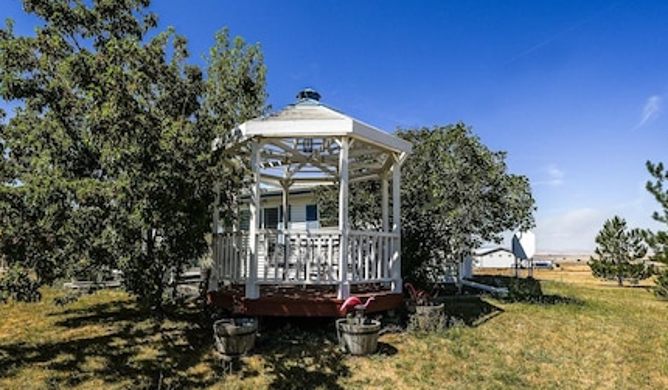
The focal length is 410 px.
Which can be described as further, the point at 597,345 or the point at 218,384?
the point at 597,345

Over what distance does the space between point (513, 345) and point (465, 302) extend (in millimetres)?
3899

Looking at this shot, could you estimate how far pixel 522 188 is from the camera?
1258 centimetres

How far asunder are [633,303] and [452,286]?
552 centimetres

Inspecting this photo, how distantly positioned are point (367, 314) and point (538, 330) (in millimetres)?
3631

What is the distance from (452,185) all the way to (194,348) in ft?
24.2

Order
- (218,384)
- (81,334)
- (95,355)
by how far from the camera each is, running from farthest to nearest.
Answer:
(81,334) > (95,355) > (218,384)

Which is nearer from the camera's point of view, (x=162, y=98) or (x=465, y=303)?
(x=162, y=98)

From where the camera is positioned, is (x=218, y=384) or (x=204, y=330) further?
(x=204, y=330)

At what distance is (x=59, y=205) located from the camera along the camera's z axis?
559 centimetres

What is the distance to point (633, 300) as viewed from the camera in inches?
580

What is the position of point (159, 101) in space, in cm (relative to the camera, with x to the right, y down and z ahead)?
(-327, -173, 751)

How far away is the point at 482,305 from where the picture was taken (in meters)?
11.1

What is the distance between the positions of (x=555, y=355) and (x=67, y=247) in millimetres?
8028

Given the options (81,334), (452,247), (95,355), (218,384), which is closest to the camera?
(218,384)

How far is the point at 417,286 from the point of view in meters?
11.5

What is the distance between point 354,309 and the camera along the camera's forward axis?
7354mm

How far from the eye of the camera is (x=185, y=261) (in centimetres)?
708

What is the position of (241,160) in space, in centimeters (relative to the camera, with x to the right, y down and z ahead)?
(-215, -78, 934)

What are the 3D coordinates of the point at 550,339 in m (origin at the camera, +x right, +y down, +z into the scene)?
(4.13, 2.78, 8.02)

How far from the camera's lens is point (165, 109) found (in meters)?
7.52

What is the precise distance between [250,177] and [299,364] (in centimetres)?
419

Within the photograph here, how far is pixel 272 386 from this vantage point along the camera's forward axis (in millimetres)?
5617
